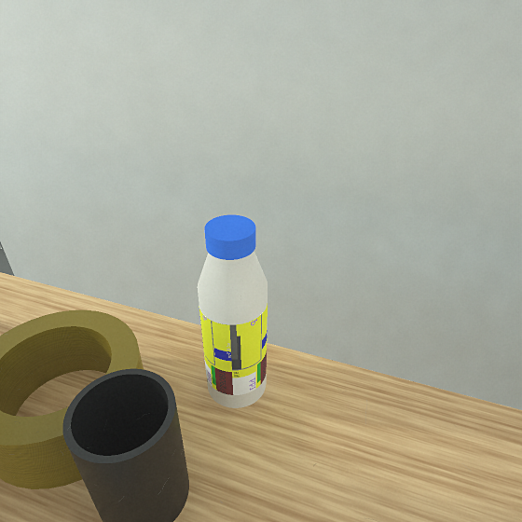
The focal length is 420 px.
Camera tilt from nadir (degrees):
55°
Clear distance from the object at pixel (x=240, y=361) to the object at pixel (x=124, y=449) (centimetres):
4.7 cm
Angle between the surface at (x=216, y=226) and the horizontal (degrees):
0°
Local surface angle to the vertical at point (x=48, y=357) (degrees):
0°
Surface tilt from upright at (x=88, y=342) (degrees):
0°
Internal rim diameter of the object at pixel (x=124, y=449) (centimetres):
4.8 cm
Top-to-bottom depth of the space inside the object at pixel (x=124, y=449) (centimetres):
7.7 cm
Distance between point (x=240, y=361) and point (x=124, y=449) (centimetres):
9.1 cm
